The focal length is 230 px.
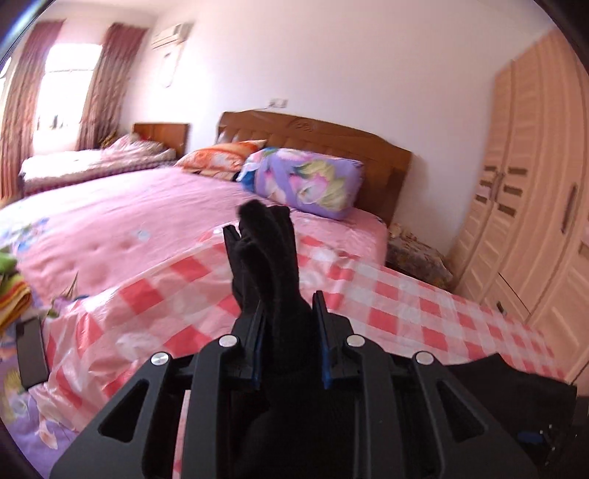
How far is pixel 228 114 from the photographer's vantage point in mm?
1949

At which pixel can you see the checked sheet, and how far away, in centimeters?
(387,306), 42.7 centimeters

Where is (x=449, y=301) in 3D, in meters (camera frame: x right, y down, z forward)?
(0.410, 0.157, 0.479)

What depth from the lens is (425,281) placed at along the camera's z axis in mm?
1375

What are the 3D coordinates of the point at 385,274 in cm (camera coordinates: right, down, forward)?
(23.8, 8.3, 55.1)

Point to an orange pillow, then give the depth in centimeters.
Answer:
(221,158), 146.1 centimeters

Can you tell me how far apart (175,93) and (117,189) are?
2.156 m

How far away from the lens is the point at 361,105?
1.550 meters

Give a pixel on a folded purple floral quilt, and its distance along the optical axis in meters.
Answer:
(306, 181), 1.201 meters

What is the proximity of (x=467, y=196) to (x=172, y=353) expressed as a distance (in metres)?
2.029

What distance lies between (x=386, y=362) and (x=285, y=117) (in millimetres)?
2043

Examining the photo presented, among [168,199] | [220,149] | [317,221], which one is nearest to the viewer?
[168,199]

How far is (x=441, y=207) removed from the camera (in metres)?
1.542

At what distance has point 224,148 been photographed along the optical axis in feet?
5.027

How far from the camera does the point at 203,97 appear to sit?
6.731 ft

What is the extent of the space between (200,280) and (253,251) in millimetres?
326

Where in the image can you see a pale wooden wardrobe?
(534, 203)

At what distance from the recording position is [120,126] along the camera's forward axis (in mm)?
2766

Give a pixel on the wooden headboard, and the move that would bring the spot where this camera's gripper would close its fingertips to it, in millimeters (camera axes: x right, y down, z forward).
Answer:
(331, 140), offset (300, -834, 1514)

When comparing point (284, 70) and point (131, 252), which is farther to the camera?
point (284, 70)

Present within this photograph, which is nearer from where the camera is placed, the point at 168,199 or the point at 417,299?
the point at 417,299

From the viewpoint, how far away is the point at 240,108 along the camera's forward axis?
1.949m
